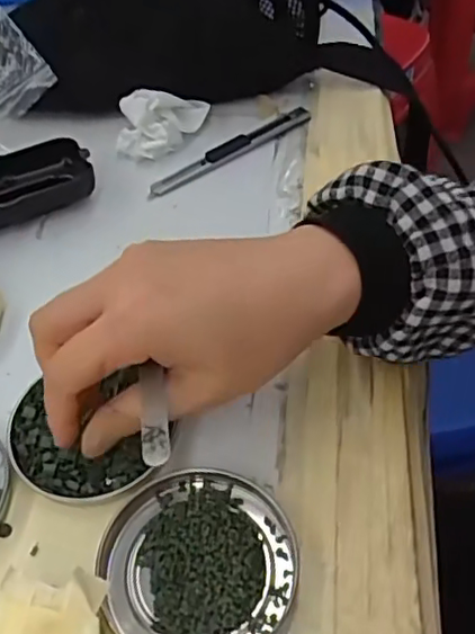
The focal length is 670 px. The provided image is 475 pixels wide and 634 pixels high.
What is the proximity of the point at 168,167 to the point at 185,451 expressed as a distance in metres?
0.218

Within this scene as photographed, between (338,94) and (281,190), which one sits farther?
(338,94)

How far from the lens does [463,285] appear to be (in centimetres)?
27.4

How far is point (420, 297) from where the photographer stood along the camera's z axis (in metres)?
0.283

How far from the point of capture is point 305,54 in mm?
480

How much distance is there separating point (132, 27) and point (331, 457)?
33.1cm

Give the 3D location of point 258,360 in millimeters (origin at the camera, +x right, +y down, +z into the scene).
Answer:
(8, 17, 267)

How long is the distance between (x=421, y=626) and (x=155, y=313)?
0.156m

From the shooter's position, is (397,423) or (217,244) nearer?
(217,244)

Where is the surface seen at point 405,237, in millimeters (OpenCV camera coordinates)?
(69, -33, 277)

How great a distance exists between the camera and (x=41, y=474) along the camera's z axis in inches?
11.79

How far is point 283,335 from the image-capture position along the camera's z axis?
26.5 cm

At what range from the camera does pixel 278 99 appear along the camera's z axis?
0.500 m

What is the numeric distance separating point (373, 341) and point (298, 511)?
82mm

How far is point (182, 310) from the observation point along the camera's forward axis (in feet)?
0.823

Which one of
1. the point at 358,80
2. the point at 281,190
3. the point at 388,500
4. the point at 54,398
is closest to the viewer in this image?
the point at 54,398

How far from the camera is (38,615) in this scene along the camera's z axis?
0.772 feet

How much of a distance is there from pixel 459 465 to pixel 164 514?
887mm

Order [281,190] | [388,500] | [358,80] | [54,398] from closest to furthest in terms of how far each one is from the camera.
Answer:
1. [54,398]
2. [388,500]
3. [281,190]
4. [358,80]

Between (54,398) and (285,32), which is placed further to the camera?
(285,32)

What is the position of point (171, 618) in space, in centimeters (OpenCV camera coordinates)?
(-2.6, 11.7, 26.1)

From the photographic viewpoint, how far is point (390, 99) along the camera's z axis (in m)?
0.494
